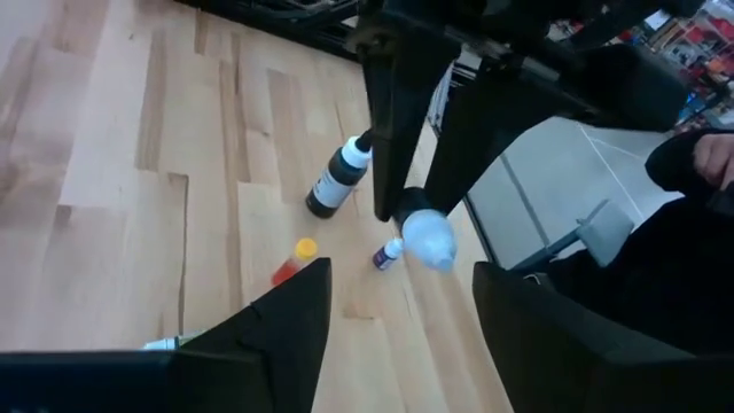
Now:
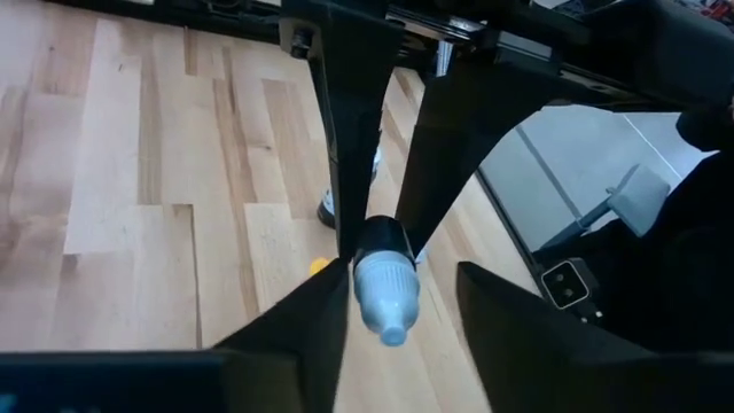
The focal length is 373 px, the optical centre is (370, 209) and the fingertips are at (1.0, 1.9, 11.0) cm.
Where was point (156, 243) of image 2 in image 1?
[149, 207]
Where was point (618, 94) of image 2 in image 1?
[601, 115]
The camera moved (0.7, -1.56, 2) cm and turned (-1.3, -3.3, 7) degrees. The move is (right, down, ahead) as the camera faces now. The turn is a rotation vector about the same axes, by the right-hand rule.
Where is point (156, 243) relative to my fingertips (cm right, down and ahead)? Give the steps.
In image 1: (149, 207)
Lens distortion: small
Without the rotation = (149, 207) rotated by (1.3, 3.3, -7) degrees = (178, 224)
Shift in x = 178 − 156 = 22 px
Pixels from centre = 178 − 370 = -192 px
Depth = (focal length × move right − pixels from centre × move ahead) / shift = (373 × 0.7 − (-192) × 2) / 22 = (261.1 − (-384)) / 22 = 645.1 / 22 = 29.3 cm
Right of the camera ≈ -17.0 cm
Down from the camera ≈ 2.7 cm
From the fingertips = (right, down, depth) − fingertips = (-17.0, 2.7, 29.3) − (1.0, 1.9, 11.0) = (-18.0, 0.8, 18.3) cm
If I closed now, would that point be between the fingertips? no
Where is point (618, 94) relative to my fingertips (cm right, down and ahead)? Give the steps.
In image 1: (601, 115)
Lens distortion: small
Without the rotation = (601, 115) rotated by (1.3, 3.3, -7) degrees = (619, 72)
Shift in y = 72 − 94 = -22 px
Pixels from centre = 72 − 209 = -137 px
Depth = (focal length × move down − pixels from centre × move ahead) / shift = (373 × (-1.56) − (-137) × 2) / (-22) = (-581.88 − (-274)) / (-22) = -307.88 / (-22) = 14.0 cm
Right of the camera ≈ 9.5 cm
Down from the camera ≈ -4.4 cm
From the fingertips = (right, down, depth) − fingertips = (9.5, -4.4, 14.0) − (1.0, 1.9, 11.0) = (8.5, -6.3, 3.0) cm
If I closed now, would that point be between the fingertips? no
